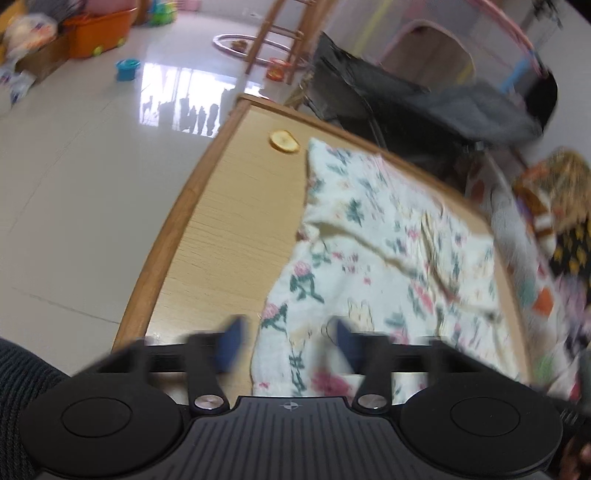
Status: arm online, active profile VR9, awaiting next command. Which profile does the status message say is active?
The active profile is VR9.
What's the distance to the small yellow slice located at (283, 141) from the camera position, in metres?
Roughly 0.288 meters.
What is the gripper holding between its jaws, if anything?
Nothing
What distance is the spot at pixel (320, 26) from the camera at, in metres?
Roughly 1.293 meters.
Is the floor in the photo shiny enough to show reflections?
Yes, it is
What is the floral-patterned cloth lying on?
A wooden table
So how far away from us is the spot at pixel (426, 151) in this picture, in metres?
Roughly 0.724 meters.
